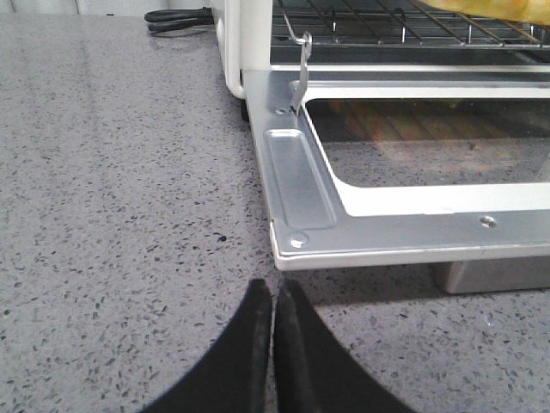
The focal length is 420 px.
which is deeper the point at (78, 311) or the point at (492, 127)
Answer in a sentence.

Of the point at (78, 311) and the point at (492, 127), the one farther from the camera is the point at (492, 127).

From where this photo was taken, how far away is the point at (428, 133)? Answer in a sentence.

The camera is separated from the point at (428, 133) by 28.9 cm.

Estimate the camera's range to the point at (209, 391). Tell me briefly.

The point at (209, 391) is at a depth of 6.3 cm.

